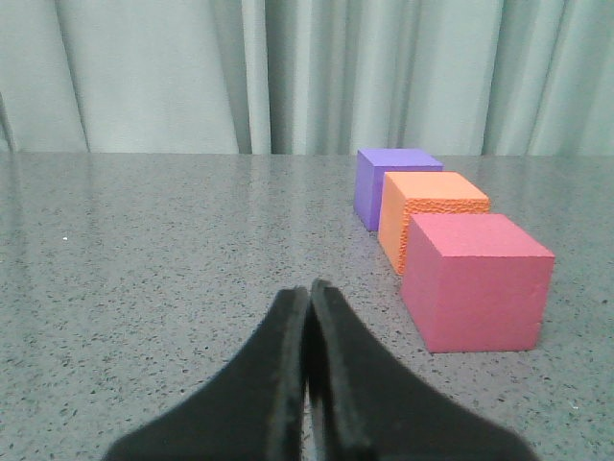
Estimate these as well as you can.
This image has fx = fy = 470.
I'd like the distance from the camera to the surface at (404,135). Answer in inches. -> 27.5 inches
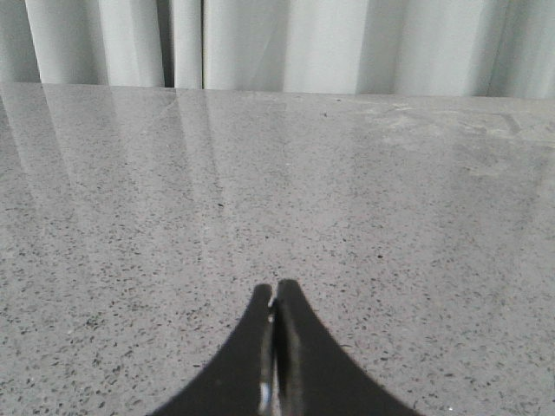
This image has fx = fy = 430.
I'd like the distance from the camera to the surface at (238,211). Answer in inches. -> 12.6 inches
